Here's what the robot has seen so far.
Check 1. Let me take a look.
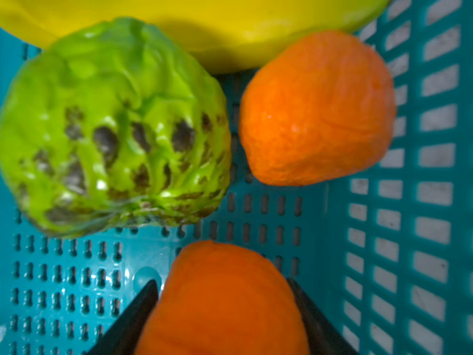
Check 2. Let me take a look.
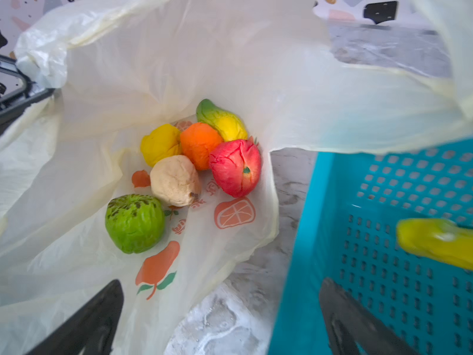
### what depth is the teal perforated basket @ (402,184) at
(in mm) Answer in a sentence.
It's about 218 millimeters away.

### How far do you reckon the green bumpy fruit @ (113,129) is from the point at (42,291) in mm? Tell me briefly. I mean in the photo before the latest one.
Close to 131 millimeters.

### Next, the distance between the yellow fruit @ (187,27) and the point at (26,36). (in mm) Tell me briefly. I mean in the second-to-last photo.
Around 70 millimeters.

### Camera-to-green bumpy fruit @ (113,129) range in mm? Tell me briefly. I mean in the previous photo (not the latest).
About 45 millimeters from the camera.

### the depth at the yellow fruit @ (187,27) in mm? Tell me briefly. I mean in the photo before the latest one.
Close to 77 millimeters.

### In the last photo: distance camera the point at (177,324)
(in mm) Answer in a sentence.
The point at (177,324) sits about 221 millimeters away.

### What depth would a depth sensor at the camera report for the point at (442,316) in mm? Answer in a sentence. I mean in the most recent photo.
The depth is 195 millimeters.

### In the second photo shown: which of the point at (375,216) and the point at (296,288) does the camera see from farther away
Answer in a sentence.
The point at (375,216) is more distant.

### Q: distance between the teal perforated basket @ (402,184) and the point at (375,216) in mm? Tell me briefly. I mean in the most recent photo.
Looks like 44 millimeters.

